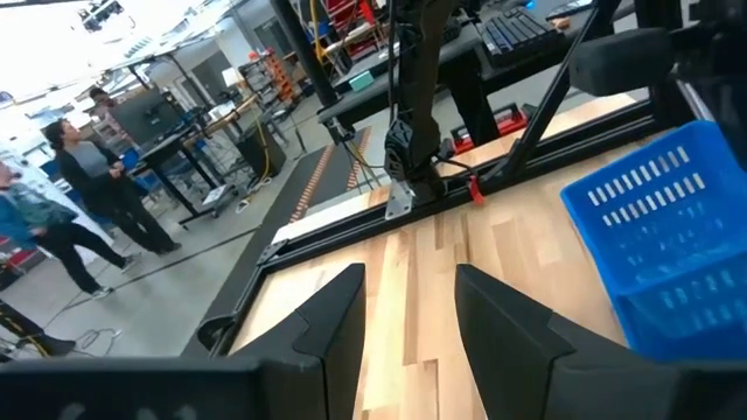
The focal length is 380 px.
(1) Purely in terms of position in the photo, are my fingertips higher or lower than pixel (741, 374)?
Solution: Higher.
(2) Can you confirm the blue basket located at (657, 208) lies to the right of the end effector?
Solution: Yes.
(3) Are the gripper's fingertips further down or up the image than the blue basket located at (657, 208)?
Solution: Down.
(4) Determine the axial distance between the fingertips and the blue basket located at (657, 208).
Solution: Roughly 22.7 centimetres.
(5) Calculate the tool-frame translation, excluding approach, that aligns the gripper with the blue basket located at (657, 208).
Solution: Right: 24.5 centimetres; down: 5.6 centimetres.
